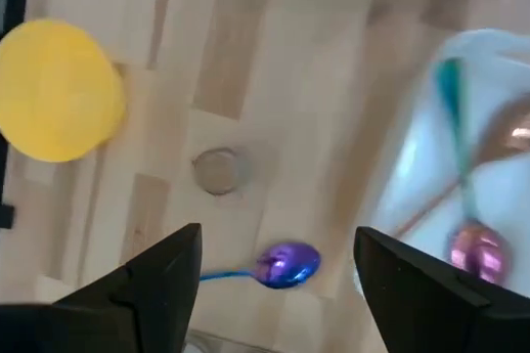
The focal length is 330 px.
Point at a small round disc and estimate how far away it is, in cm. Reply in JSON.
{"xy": [218, 168], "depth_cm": 26.7}
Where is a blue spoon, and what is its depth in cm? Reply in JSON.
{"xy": [278, 265], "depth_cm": 31.4}
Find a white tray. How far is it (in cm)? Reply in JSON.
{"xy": [525, 202], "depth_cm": 28.7}
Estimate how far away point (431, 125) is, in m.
0.287
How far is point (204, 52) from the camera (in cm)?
31.1
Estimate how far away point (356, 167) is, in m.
0.308
